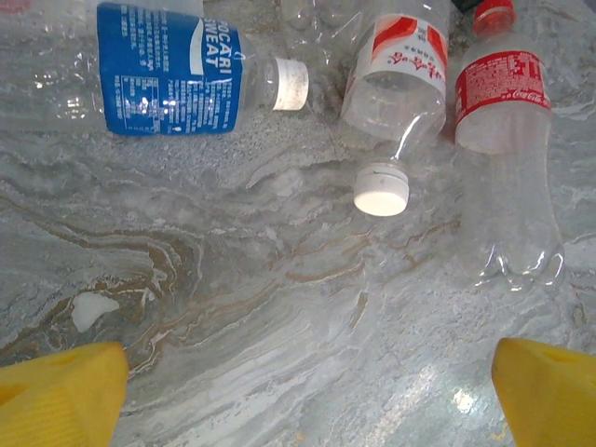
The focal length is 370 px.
- Suppose the bottle at (509, 239) moved straight down the image without any sideways drift. Would it end up in the left half of the frame?
= no
- If a marble started at the bottle at (509, 239) and rolled straight toward the left edge of the photo, would it cross the photo's centre line?
= yes
